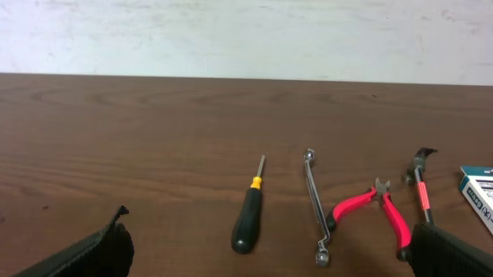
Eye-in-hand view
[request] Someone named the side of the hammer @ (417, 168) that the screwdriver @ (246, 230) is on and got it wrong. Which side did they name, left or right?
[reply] Right
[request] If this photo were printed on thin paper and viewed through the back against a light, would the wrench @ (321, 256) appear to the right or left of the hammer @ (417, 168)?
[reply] Right
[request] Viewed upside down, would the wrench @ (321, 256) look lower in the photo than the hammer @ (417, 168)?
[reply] No
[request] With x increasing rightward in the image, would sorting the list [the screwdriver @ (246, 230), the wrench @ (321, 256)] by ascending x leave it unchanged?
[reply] Yes
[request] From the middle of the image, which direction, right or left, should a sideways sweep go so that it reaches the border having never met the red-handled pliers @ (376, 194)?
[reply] Left
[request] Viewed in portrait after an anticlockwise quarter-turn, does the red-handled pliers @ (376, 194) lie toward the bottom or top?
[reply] Top
